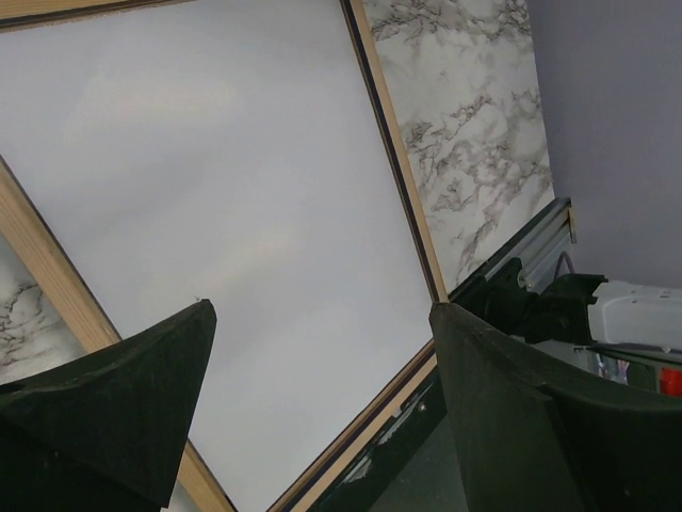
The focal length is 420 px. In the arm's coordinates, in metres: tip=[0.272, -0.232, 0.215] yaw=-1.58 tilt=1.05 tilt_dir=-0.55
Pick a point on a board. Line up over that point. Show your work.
Board: at (193, 144)
Going straight down, the gripper lands at: (152, 280)
Error right in the picture ≈ 0.030 m
Error up in the picture ≈ 0.101 m
Picture right, in the arm's axes = (cos(yaw), sin(yaw)) = (cos(-1.58), sin(-1.58)) = (-0.009, -1.000)
Picture up, in the arm's axes = (-sin(yaw), cos(yaw)) = (1.000, -0.009)
Move = error right · picture right + error up · picture up = 0.030 · (-0.009, -1.000) + 0.101 · (1.000, -0.009) = (0.101, -0.031) m
Goal = tip + move = (0.272, -0.232) + (0.101, -0.031) = (0.373, -0.263) m
Distance to move = √(0.101² + (-0.031)²) = 0.106 m
Lined up before the move (within 0.02 m)? 0.106 ≥ 0.02, so no
